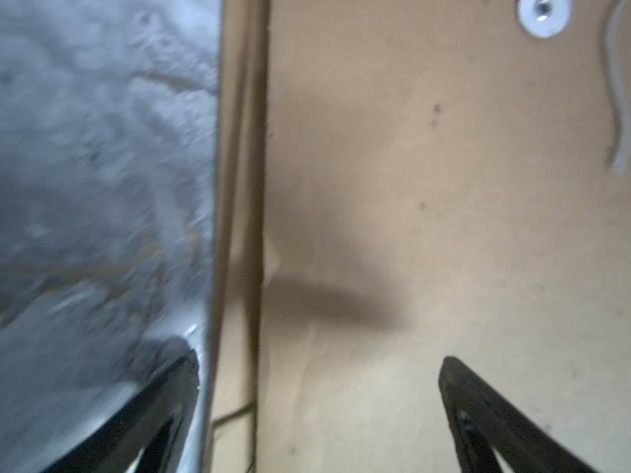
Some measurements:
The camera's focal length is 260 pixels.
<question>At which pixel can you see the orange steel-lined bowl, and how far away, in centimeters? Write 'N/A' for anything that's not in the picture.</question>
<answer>N/A</answer>
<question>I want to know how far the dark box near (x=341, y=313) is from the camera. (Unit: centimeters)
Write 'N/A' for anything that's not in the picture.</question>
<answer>N/A</answer>
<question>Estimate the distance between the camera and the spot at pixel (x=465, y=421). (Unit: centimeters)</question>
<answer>8.5cm</answer>
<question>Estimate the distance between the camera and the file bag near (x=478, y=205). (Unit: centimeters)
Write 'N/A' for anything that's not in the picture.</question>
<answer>12.0cm</answer>
